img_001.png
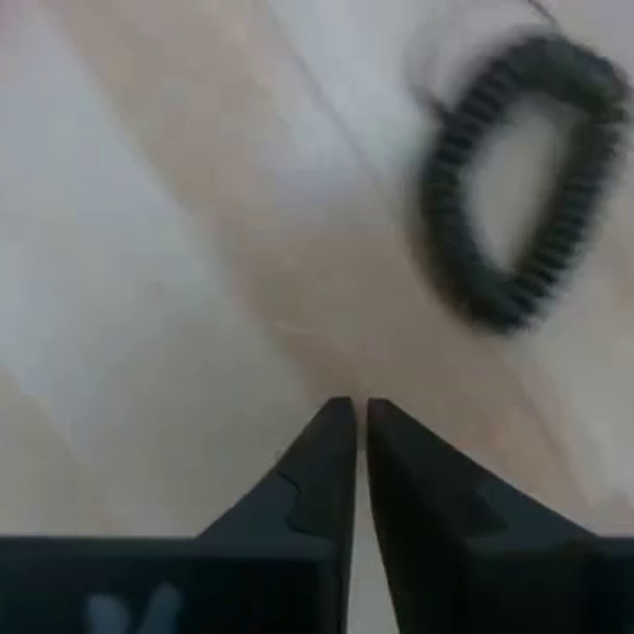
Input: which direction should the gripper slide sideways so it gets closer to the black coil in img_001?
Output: right
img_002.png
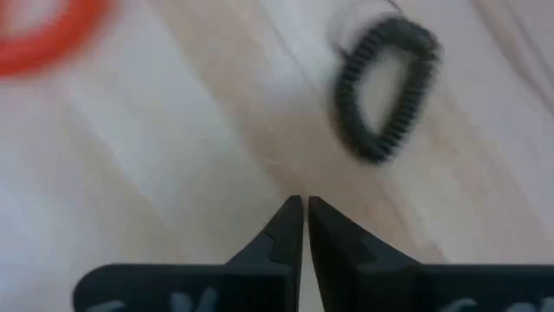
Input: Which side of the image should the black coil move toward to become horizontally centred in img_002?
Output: left
